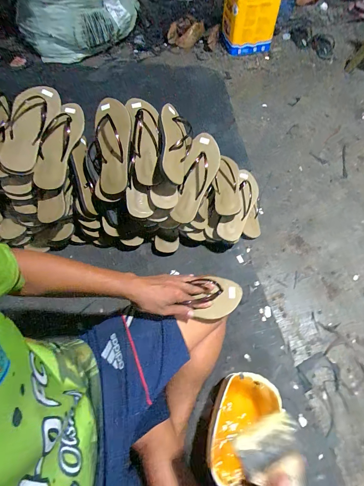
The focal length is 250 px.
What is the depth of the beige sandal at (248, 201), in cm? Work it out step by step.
Edge pixels: (251, 174), (224, 241)
True span ≈ 22.0 cm
Apparent span = sqrt((251 - 224)^2 + (241 - 174)^2) = 72 px
Depth = focal length * true span / apparent span = 250 * 22.0 / 72 = 76.4 cm
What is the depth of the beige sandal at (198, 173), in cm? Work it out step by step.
Edge pixels: (212, 136), (178, 222)
True span ≈ 24.8 cm
Apparent span = sqrt((212 - 178)^2 + (222 - 136)^2) = 92 px
Depth = focal length * true span / apparent span = 250 * 24.8 / 92 = 67.4 cm
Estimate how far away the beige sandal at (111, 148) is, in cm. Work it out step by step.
Edge pixels: (112, 98), (112, 199)
True span ≈ 25.7 cm
Apparent span = 199 - 98 = 101 px
Depth = focal length * true span / apparent span = 250 * 25.7 / 101 = 63.6 cm
